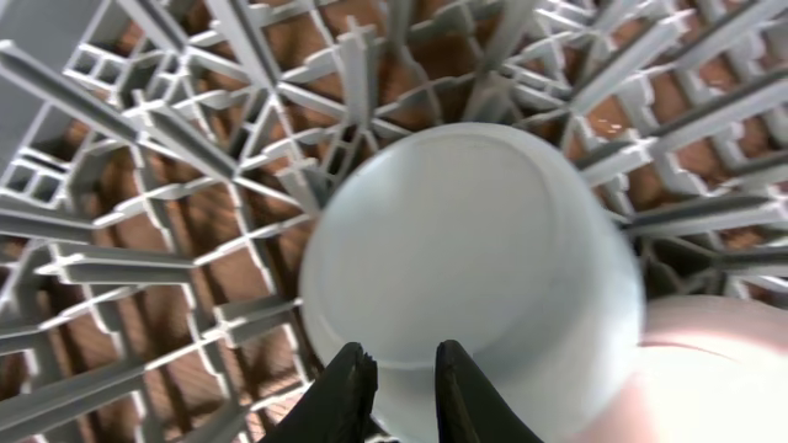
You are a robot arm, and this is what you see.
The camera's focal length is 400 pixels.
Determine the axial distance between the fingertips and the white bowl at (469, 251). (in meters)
about 0.032 meters
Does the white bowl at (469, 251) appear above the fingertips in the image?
yes
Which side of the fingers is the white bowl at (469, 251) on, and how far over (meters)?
right 0.022 meters
